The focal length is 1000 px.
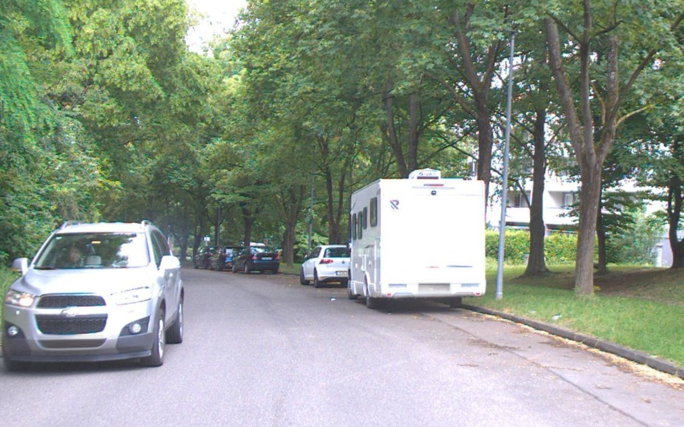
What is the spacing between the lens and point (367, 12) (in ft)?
63.6

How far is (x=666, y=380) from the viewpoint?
1087cm

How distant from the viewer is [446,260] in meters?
21.3

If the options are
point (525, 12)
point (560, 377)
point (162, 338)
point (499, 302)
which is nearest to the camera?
point (560, 377)

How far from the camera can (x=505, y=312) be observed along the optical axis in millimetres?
19916

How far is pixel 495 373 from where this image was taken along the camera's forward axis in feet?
38.1

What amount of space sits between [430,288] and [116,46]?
18.0 m

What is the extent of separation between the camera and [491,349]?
14.3 metres

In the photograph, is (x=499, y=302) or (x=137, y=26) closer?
(x=499, y=302)

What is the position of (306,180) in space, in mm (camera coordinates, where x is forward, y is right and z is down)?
(52247, -1811, -1638)

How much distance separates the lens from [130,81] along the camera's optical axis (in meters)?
34.1

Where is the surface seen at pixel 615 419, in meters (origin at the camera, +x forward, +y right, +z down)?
(8.59, 2.40, 1.72)

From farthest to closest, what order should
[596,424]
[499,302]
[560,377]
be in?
[499,302], [560,377], [596,424]

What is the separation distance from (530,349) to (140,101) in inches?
1166

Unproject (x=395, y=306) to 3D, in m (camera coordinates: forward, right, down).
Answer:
(23.67, 1.27, 2.12)

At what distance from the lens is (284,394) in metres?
10.2

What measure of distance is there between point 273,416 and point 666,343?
6417 millimetres

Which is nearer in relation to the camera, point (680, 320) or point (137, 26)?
point (680, 320)

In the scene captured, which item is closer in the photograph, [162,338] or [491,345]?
[162,338]

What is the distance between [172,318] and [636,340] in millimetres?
6312

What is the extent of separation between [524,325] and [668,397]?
27.0 ft

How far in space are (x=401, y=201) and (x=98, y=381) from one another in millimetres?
10930

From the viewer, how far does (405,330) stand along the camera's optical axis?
17.2m
